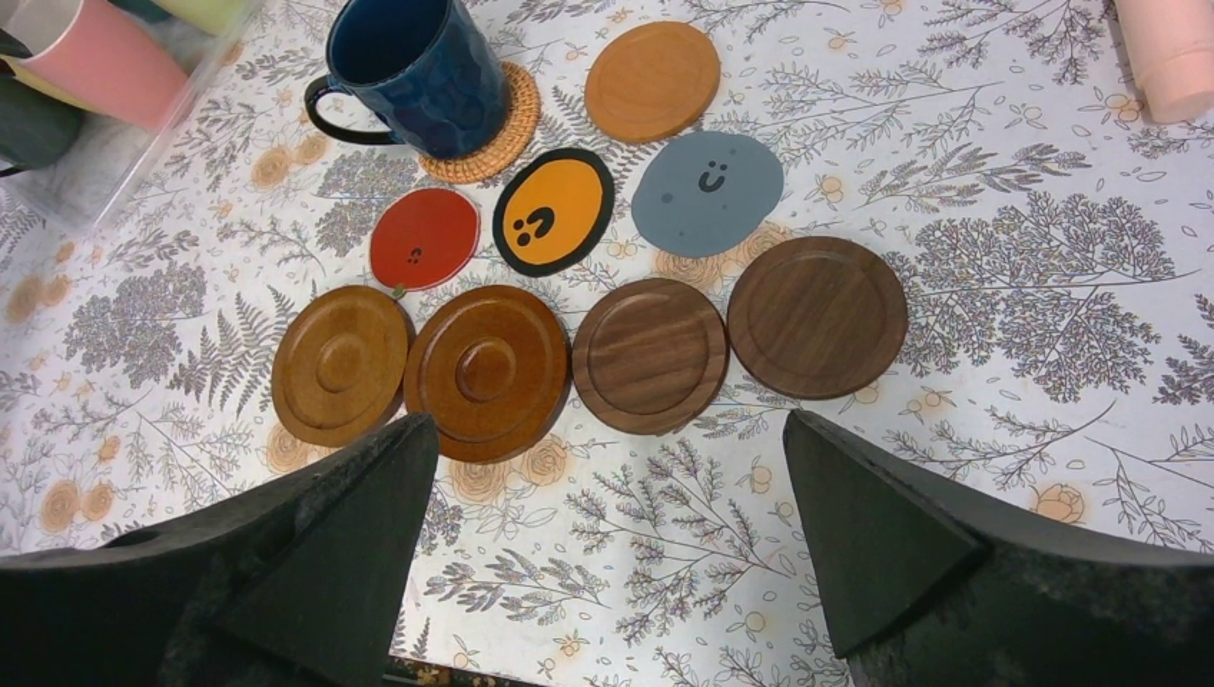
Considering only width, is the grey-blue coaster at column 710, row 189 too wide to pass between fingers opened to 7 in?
no
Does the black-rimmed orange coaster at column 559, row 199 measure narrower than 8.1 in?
yes
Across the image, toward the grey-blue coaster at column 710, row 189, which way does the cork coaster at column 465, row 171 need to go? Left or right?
right
